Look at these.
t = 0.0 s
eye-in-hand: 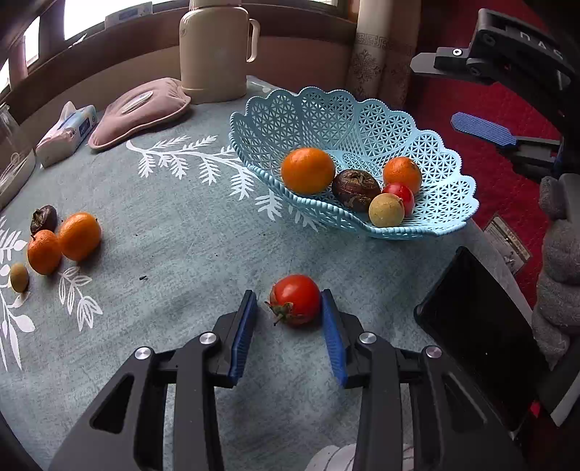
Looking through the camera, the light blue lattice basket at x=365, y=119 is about 23 centimetres away.
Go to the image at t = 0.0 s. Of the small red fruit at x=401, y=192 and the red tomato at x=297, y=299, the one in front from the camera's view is the red tomato.
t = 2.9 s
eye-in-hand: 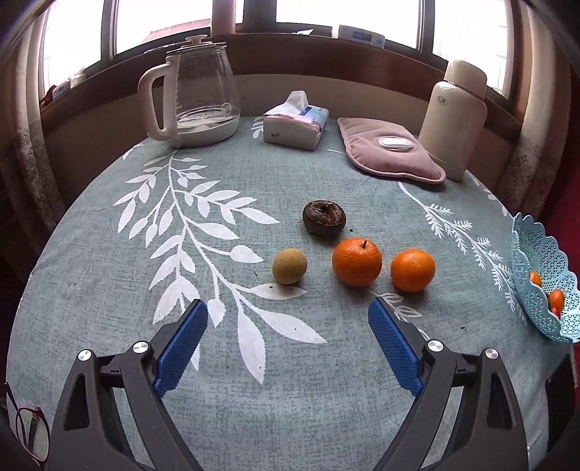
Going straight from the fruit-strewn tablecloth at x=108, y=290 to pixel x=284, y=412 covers 17 centimetres.
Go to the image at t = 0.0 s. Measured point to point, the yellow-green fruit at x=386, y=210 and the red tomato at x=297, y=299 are 9 centimetres apart.
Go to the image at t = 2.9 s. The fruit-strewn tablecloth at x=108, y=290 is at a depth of 15 centimetres.
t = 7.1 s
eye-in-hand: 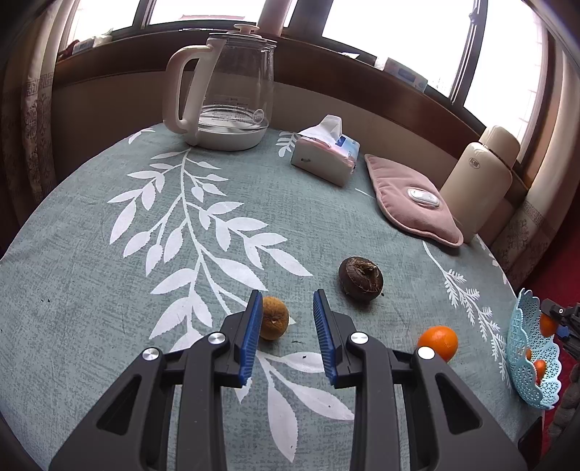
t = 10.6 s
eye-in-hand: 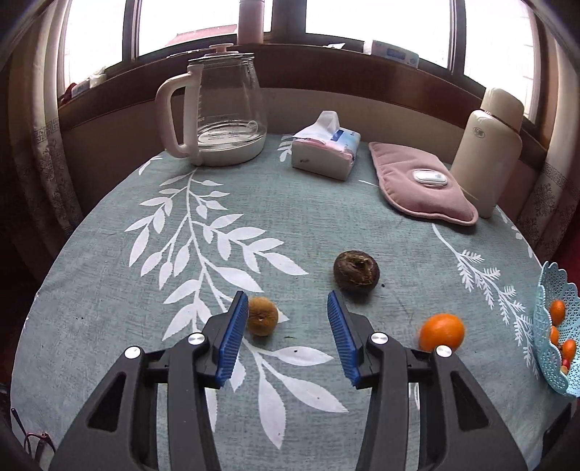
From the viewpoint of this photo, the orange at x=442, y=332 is 13 centimetres away.
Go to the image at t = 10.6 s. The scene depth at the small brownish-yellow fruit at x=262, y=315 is 15 centimetres.
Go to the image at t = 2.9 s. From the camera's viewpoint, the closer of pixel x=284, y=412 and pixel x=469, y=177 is pixel x=284, y=412.
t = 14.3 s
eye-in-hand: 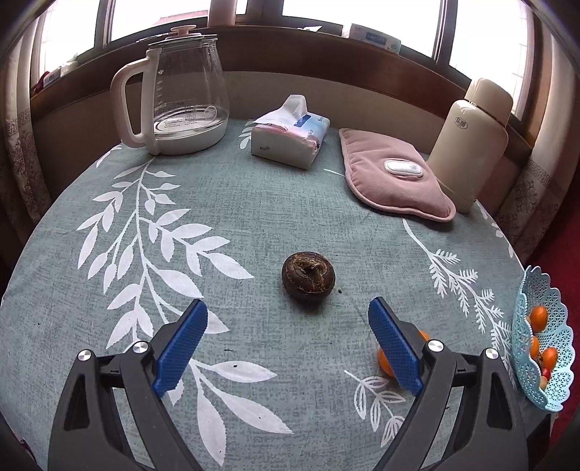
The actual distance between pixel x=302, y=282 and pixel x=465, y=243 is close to 26 centimetres.
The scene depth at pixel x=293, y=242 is 21 centimetres.
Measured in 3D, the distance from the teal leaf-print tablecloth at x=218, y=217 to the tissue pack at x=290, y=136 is 15 centimetres.
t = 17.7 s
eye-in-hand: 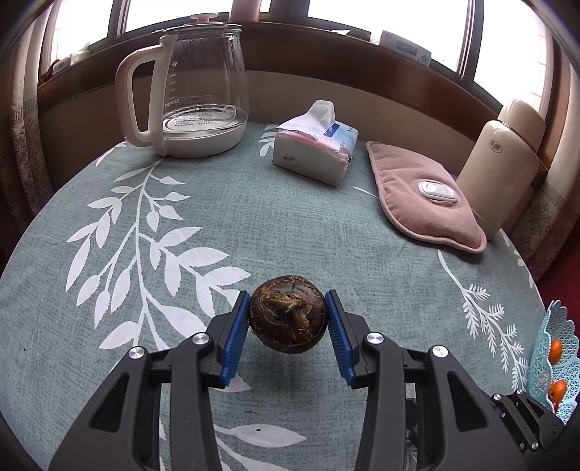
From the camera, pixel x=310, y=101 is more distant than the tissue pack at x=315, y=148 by 16 centimetres.
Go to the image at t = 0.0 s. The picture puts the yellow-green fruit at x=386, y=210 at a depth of 14 centimetres.
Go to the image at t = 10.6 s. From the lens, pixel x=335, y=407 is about 12 centimetres away.
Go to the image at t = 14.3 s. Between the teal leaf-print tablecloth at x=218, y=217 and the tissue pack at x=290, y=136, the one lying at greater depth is the tissue pack.
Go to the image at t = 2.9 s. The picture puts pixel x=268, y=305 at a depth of 16 centimetres.
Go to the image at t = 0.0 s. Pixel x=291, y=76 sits 62 centimetres from the camera.
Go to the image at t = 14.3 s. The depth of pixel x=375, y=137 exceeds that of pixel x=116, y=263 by 18 centimetres.
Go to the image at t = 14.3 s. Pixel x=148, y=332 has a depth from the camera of 13 centimetres.
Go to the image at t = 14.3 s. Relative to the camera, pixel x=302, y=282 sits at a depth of 16 centimetres.
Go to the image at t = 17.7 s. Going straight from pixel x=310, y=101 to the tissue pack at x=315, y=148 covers 24 centimetres.
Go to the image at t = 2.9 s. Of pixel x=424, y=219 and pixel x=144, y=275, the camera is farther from pixel x=424, y=219.
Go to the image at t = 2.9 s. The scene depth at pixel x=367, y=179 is 28 centimetres.
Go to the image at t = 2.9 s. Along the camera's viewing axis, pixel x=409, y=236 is 22 centimetres out.
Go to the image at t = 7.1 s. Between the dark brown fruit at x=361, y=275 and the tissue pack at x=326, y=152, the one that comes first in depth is the dark brown fruit.
